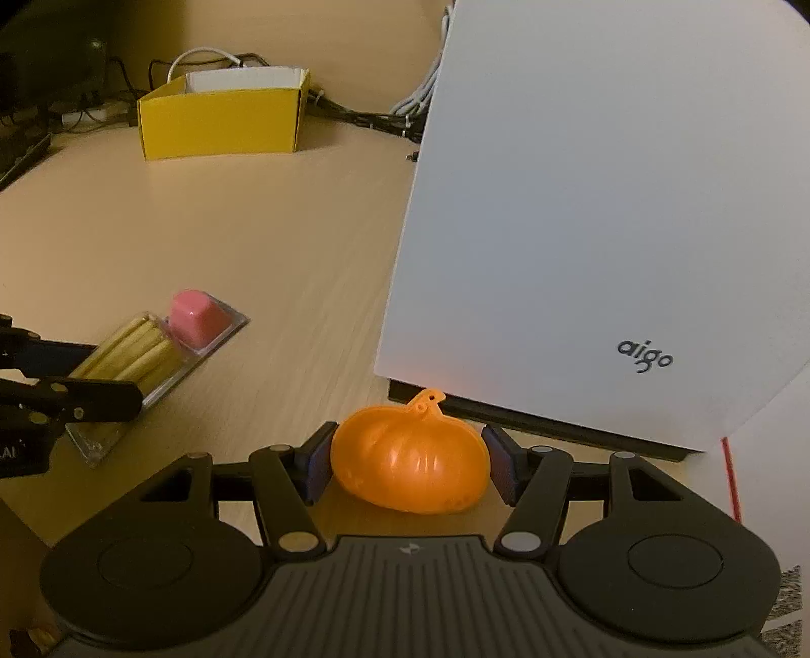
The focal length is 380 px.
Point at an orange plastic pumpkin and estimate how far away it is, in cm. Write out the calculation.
Location: (410, 456)
Endpoints: (393, 404), (426, 515)
Size in the image = sqrt((426 - 393)^2 + (515 - 404)^2) = 116 px
True size ≈ 3.9 cm
Distance from the camera = focal length * true size / size in the image = 380 * 3.9 / 116 = 12.8 cm
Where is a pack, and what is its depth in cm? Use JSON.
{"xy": [152, 355], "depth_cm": 15.3}
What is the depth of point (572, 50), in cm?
7.0
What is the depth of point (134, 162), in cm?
30.7
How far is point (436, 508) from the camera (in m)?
0.115
